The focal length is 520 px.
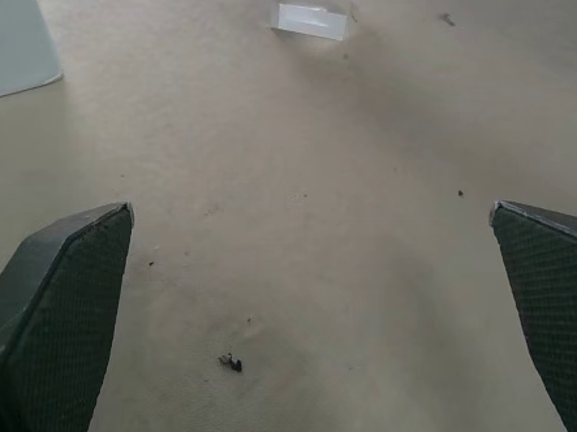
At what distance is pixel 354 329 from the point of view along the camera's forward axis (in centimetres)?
12.5

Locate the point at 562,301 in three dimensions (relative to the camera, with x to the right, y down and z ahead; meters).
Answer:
(0.042, 0.013, 0.081)

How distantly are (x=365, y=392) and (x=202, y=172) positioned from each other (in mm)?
75

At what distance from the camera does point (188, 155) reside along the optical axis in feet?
0.502

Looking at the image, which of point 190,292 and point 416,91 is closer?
point 190,292

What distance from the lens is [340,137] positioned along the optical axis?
0.533ft

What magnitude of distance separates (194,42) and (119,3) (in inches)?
1.62

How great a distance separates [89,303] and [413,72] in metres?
0.147

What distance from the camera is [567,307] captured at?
8.0cm

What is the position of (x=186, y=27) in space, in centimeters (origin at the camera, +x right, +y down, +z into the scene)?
(-3.9, -7.2, 19.2)

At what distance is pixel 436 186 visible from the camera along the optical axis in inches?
6.01

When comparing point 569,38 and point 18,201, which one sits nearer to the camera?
point 18,201

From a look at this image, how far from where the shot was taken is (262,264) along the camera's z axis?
13.3 centimetres

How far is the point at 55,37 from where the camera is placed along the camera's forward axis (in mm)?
188

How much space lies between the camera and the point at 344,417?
11.3 cm

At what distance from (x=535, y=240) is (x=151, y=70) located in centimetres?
13.7

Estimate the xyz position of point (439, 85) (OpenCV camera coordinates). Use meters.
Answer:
(0.053, -0.046, 0.181)

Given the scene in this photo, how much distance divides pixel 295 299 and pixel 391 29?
12.4cm

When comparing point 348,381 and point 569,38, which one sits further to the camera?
point 569,38

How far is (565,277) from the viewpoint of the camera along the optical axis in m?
0.080

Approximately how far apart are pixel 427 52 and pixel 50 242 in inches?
6.33
